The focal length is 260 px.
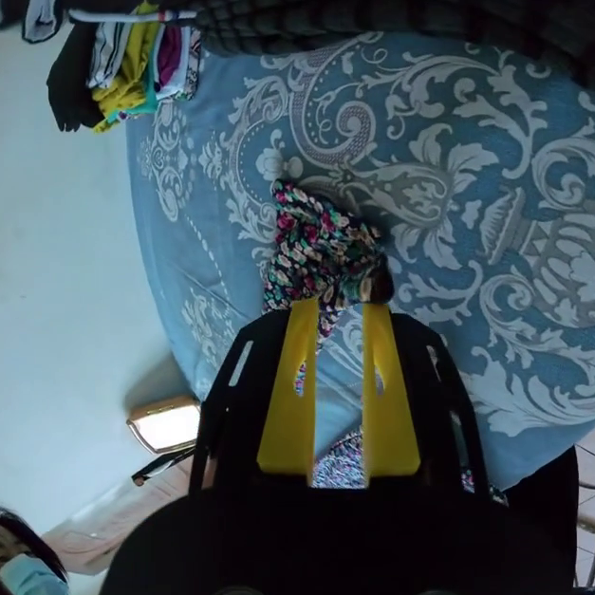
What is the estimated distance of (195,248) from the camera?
0.400 meters

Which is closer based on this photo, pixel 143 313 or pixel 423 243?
pixel 423 243

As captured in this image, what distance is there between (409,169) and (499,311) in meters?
0.094

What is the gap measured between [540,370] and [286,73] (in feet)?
0.857

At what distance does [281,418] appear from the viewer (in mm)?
70

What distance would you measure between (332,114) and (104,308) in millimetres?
812

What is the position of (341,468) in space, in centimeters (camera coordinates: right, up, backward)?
(5.8, -25.4, -34.3)

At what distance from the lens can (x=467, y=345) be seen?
0.457 ft

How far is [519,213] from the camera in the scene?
0.094 meters

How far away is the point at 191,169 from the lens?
1.046 feet

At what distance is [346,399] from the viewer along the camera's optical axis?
0.871 feet

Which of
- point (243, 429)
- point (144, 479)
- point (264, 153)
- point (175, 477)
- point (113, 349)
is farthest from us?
point (175, 477)

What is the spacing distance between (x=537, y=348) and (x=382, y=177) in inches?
5.25

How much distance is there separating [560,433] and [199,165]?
0.429 meters

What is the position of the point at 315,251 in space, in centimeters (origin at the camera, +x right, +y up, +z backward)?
(1.3, 3.6, -20.1)

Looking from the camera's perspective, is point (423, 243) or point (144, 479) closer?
point (423, 243)

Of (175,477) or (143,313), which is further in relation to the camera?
(175,477)

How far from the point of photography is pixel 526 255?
0.098m

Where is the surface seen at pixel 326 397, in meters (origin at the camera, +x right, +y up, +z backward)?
(0.032, -0.115, -0.292)

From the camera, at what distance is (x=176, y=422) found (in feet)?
3.339

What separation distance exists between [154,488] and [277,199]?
80.29 inches

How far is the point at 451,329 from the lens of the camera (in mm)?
145

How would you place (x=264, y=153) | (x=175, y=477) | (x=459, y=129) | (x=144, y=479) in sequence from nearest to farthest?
(x=459, y=129)
(x=264, y=153)
(x=144, y=479)
(x=175, y=477)
